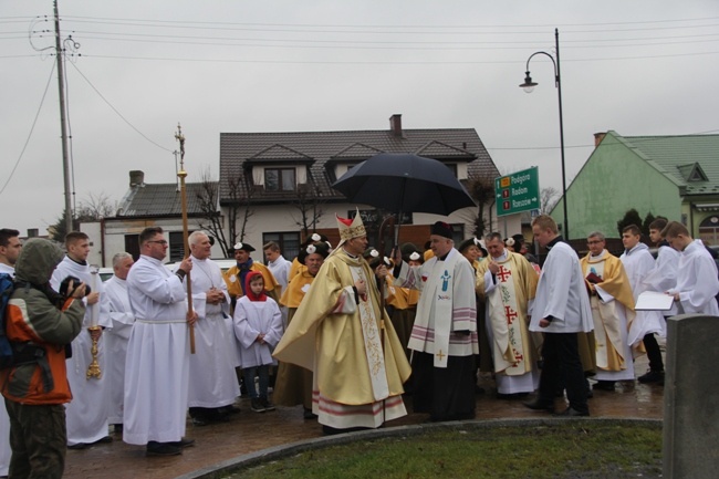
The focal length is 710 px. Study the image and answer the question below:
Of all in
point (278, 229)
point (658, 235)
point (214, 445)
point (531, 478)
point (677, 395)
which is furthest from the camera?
point (278, 229)

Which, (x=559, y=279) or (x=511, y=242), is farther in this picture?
(x=511, y=242)

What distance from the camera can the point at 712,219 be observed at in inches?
1451

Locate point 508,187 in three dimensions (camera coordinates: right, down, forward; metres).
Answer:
(3.52, -1.23, 16.73)

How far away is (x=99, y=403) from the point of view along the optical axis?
7.53 m

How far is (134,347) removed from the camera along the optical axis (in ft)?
22.2

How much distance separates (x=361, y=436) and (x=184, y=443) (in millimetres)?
1824

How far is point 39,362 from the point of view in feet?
15.7

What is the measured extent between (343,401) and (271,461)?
38.3 inches

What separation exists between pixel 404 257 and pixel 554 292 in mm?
2586

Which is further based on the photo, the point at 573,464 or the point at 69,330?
the point at 573,464

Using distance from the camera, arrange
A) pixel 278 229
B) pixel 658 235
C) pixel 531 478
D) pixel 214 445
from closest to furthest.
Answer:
pixel 531 478
pixel 214 445
pixel 658 235
pixel 278 229

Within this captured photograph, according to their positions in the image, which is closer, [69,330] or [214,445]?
[69,330]

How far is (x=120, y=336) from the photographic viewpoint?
8.20 meters

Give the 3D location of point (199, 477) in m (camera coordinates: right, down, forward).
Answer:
(-1.28, 1.91, 5.67)

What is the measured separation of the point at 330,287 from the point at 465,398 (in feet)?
6.34

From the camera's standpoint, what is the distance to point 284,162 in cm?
3578

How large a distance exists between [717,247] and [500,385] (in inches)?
464

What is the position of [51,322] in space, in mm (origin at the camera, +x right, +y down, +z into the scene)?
(-2067, 557, 4746)

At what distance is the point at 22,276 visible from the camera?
4867 millimetres

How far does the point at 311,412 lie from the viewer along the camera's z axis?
8.34 metres

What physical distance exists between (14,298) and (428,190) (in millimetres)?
4664

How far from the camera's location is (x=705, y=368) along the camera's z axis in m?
4.27
